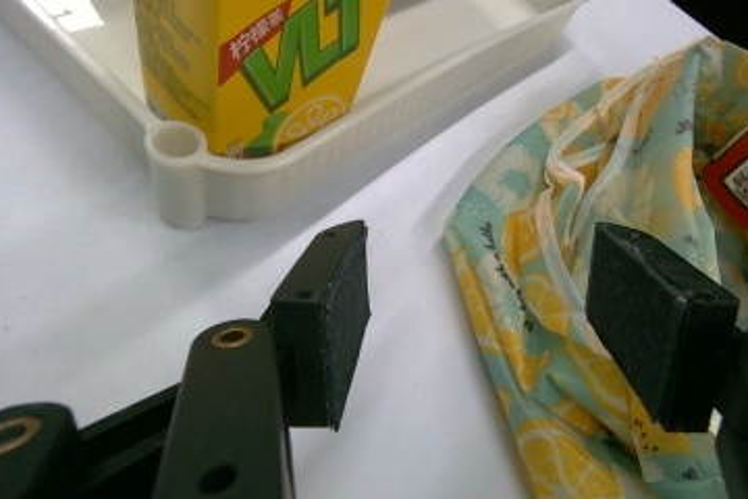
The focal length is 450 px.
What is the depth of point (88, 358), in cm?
13.0
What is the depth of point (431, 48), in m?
0.272
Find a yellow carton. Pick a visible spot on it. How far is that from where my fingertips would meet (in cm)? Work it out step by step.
Where the fingertips would meet: pixel (474, 257), depth ≈ 11.2 cm
Yellow carton: pixel (254, 63), depth ≈ 13.0 cm
Forward = object depth - fingertip depth = 13.0 - 11.2 = 1.8 cm
Right of the fingertips ≈ -6.2 cm
Down from the fingertips ≈ -5.6 cm
Straight-line distance = sqrt(forward^2 + right^2 + down^2) = sqrt(1.8^2 + (-6.2)^2 + (-5.6)^2) = 8.5 cm
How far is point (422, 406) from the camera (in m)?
0.161
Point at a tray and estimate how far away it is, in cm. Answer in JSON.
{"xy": [451, 42], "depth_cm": 28.4}
